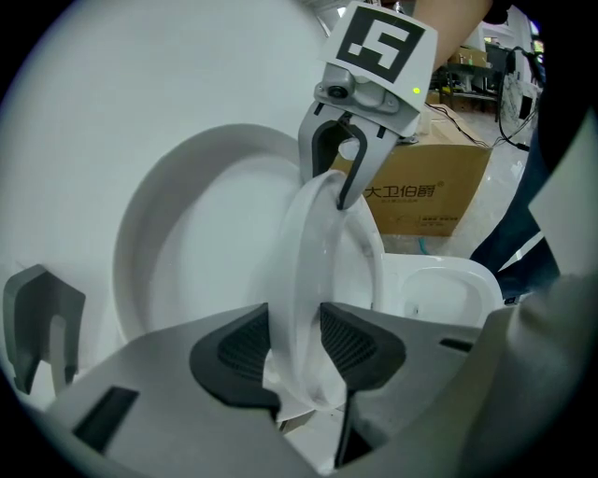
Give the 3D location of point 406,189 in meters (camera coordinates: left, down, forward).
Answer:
(-0.519, -0.226, 0.551)

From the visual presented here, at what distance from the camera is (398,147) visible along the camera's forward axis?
0.417 meters

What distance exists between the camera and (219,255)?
0.382ft

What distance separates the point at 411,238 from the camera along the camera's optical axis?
79.3cm

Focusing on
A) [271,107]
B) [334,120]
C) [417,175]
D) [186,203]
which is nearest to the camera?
[186,203]

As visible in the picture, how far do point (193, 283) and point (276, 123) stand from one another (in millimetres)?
502

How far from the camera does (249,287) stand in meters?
0.134

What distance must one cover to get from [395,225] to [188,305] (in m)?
1.005

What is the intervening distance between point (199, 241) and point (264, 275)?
0.076m

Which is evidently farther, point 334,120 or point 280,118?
point 280,118

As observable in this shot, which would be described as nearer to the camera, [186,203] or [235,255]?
[186,203]

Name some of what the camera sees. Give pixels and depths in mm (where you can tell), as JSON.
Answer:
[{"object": "open lid", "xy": [205, 232], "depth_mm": 109}, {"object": "white toilet seat", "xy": [314, 253]}]

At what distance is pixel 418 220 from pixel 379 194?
1.027 ft

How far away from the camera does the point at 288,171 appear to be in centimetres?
20.2

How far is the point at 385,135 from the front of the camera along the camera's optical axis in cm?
10.3

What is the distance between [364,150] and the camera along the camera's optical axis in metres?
0.118

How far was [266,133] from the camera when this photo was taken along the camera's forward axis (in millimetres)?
138

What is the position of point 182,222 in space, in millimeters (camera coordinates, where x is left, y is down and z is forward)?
(93, -12, 95)
